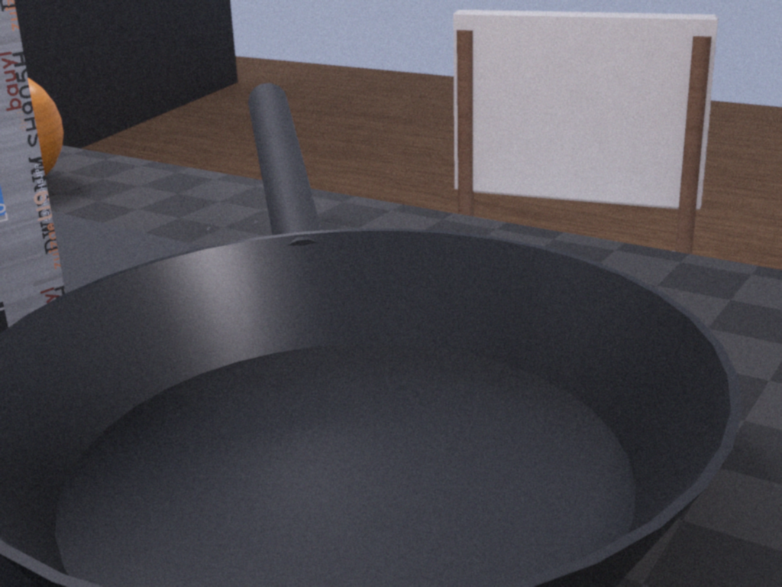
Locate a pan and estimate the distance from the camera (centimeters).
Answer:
[354, 410], 36.9 centimeters

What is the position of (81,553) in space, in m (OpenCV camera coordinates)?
(-0.091, 0.077, 0.298)

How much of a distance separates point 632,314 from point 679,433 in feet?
0.206

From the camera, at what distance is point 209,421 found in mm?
365

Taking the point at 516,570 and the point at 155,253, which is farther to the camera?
the point at 155,253

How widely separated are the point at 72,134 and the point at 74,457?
4109mm

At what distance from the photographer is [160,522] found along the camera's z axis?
310 millimetres

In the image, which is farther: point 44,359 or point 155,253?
point 155,253

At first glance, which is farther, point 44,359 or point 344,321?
point 344,321

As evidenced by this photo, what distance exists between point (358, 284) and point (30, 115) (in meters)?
0.152

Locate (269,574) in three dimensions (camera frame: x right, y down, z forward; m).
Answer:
(-0.034, 0.079, 0.286)

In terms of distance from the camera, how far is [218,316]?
0.408m

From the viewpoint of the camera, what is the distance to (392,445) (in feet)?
1.136

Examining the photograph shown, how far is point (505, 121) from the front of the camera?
171.6 cm

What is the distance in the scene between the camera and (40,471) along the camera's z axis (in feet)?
1.059

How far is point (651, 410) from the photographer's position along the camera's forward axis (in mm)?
334

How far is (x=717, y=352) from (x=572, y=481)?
0.199ft

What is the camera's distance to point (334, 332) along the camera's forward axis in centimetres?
42.0
